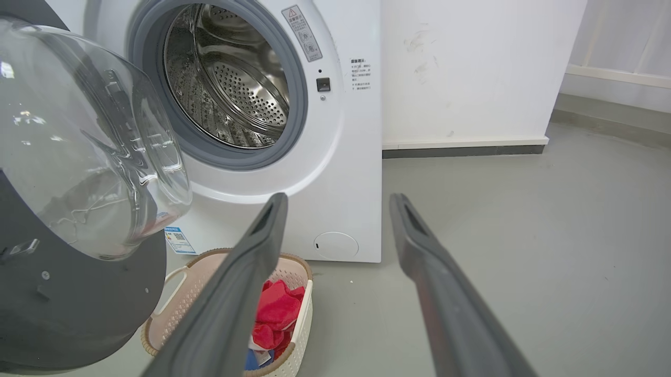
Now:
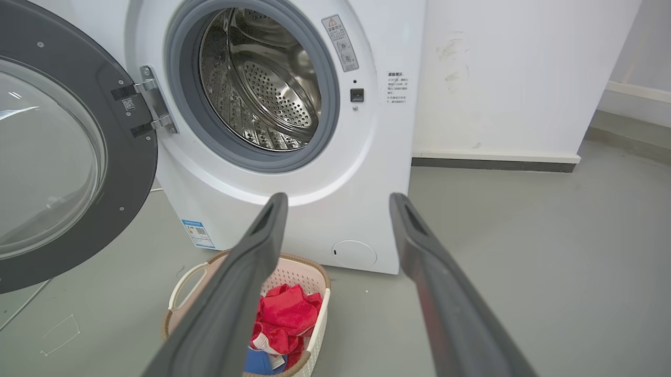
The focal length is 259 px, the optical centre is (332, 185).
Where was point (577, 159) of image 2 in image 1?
[546, 140]
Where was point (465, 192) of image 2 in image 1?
[442, 180]
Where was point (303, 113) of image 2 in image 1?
[277, 111]
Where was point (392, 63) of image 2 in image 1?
[355, 51]
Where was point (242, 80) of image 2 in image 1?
[213, 81]
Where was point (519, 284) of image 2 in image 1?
[497, 262]
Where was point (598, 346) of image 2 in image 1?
[575, 314]
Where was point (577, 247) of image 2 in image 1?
[550, 223]
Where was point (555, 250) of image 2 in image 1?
[530, 227]
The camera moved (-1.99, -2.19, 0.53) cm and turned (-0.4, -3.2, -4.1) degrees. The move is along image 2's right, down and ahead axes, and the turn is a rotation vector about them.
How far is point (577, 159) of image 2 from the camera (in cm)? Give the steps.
In image 1: (546, 140)
Lens distortion: too large to triangulate
Depth ≈ 95.7 cm
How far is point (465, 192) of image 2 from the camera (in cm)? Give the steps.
In image 1: (442, 180)
Lens distortion: small
Without the rotation = (442, 180) rotated by (0.4, 3.2, 4.1) degrees = (460, 187)
Shift in x = 460 − 465 = -5 px, too small to triangulate
Depth ≈ 95.5 cm
